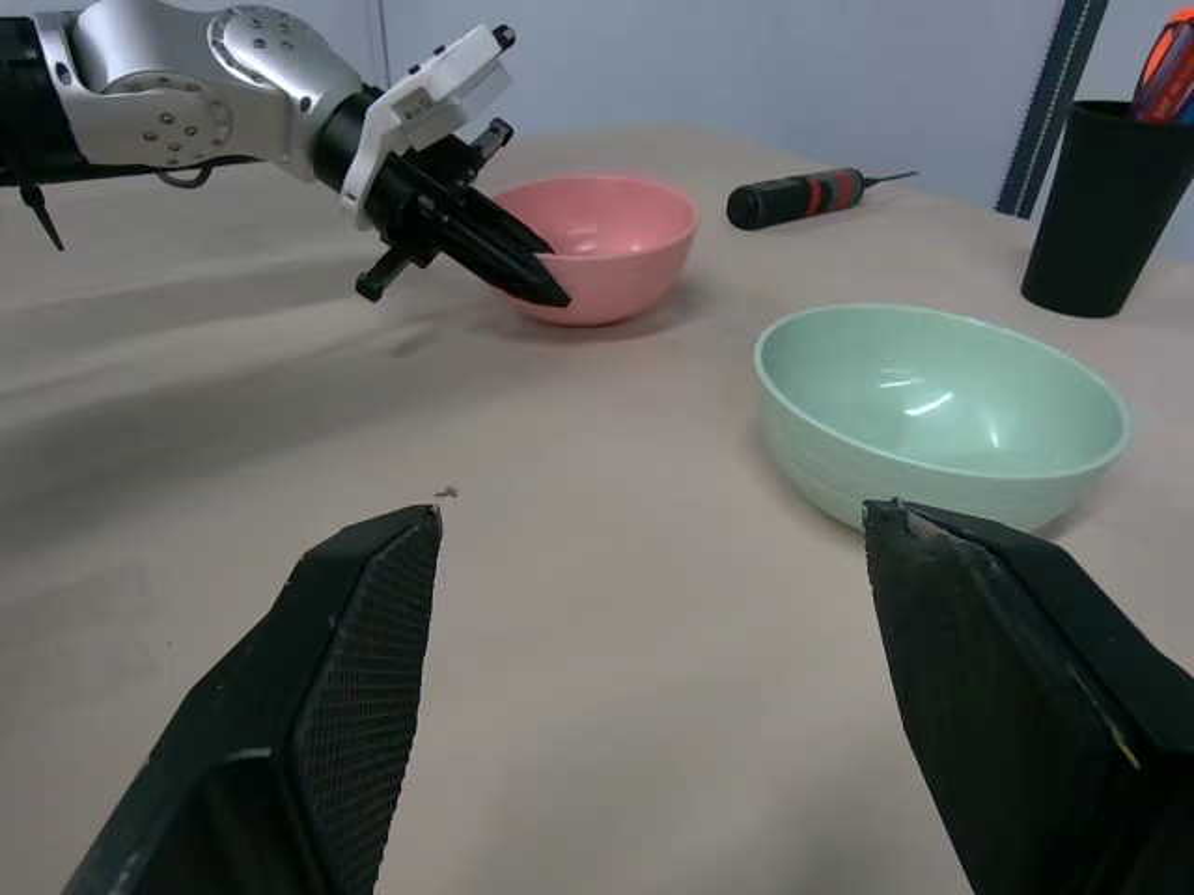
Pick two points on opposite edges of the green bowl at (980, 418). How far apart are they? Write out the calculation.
Physical size ≈ 12.1 cm
Endpoints: (762, 414), (1129, 422)
Apparent size = √((1129 - 762)² + (422 - 414)²) = 367 px
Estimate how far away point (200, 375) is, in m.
0.370
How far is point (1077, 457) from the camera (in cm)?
26.5
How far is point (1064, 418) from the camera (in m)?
0.280
